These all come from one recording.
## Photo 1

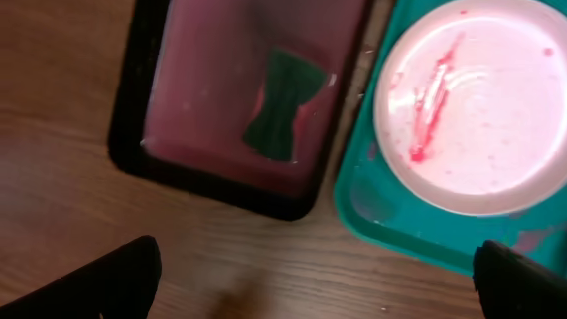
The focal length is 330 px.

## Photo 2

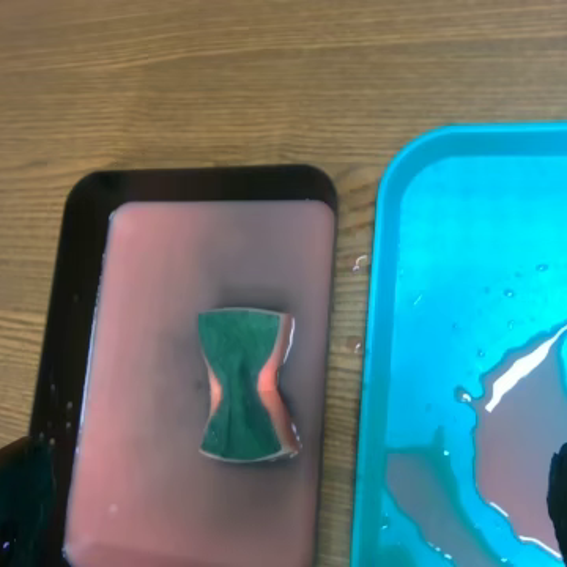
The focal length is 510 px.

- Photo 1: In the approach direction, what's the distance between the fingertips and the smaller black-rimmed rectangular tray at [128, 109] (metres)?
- About 0.195 metres.
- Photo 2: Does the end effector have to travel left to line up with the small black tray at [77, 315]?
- Yes.
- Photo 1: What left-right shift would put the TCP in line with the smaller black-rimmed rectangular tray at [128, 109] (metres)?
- Left by 0.167 metres.
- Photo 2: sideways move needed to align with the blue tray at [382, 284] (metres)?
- Right by 0.049 metres.
